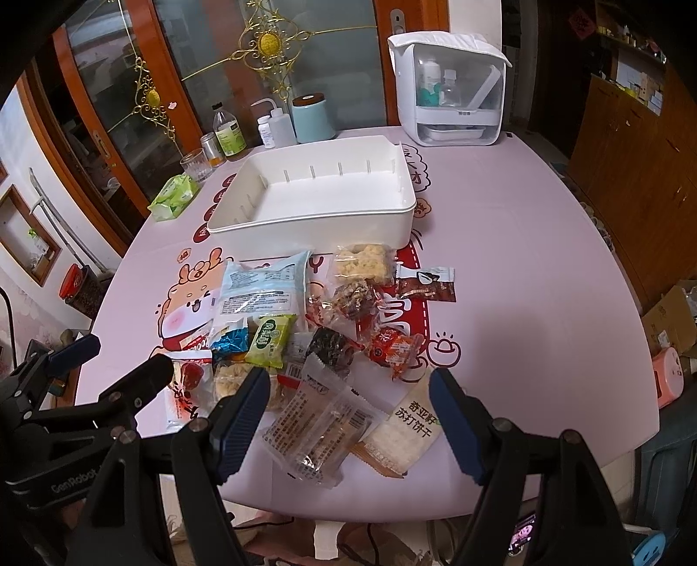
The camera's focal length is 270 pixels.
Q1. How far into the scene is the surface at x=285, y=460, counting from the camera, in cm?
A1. approximately 22.5 centimetres

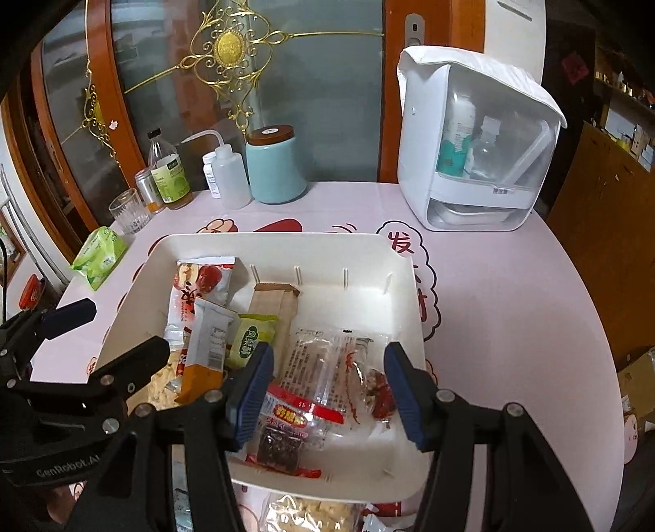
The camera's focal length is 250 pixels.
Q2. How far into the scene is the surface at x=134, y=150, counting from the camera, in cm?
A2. approximately 42.3 centimetres

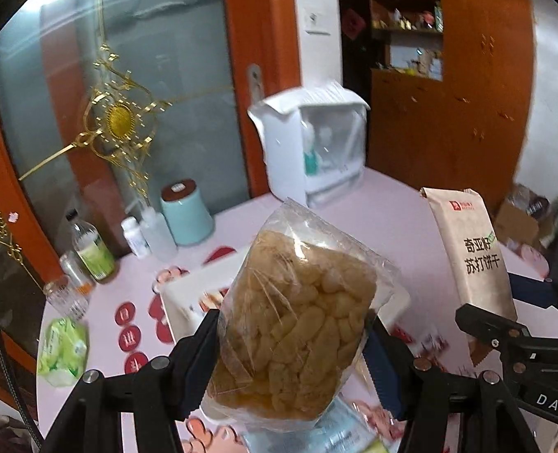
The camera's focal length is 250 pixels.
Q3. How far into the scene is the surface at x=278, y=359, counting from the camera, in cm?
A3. approximately 8.9 centimetres

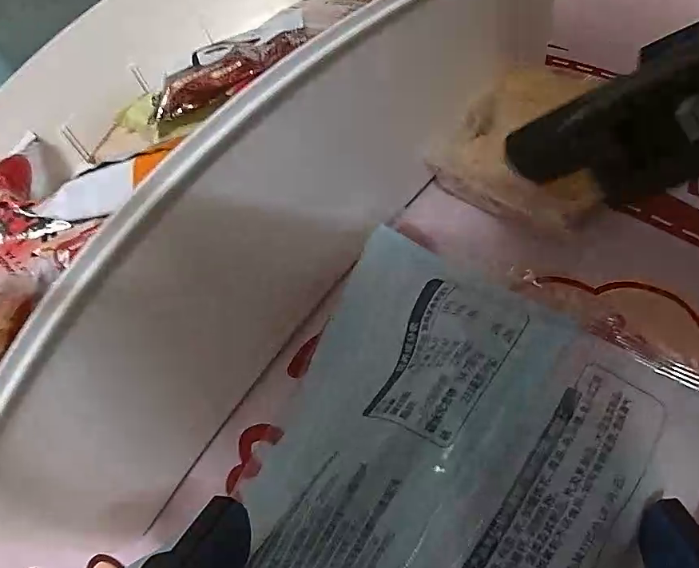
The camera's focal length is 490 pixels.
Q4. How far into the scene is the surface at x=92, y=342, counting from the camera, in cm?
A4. approximately 9.8 centimetres

